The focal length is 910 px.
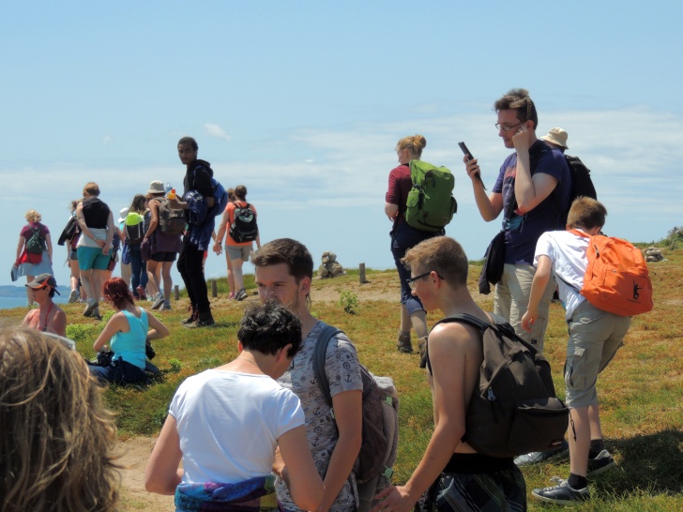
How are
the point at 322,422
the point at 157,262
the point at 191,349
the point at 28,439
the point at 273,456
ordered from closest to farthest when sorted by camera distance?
1. the point at 28,439
2. the point at 273,456
3. the point at 322,422
4. the point at 191,349
5. the point at 157,262

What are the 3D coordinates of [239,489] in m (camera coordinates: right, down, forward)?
(-0.36, 0.82, 3.22)

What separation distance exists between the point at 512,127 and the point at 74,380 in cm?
489

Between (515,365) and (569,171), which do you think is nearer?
(515,365)

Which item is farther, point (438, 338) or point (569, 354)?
point (569, 354)

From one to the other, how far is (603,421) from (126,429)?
430 centimetres

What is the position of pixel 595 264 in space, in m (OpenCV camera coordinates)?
(1.60, 0.06, 5.78)

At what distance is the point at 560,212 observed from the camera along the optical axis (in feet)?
21.4

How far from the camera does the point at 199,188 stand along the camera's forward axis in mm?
12498

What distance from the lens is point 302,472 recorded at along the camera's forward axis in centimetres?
328

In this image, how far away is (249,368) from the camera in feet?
11.2

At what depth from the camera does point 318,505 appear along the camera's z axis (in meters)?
3.43

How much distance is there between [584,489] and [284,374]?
8.83 ft

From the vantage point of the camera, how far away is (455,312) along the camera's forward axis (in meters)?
3.98

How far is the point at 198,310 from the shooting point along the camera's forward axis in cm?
1297

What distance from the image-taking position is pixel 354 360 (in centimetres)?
385

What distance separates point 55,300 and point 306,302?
20.1m

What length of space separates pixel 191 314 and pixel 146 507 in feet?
22.3

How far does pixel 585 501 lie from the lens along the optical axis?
573 centimetres

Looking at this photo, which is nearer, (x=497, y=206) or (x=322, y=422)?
(x=322, y=422)

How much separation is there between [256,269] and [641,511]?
283cm

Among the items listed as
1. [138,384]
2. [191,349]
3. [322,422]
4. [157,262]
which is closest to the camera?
[322,422]

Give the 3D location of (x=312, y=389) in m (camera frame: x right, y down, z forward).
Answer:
(-0.12, 0.57, 3.88)
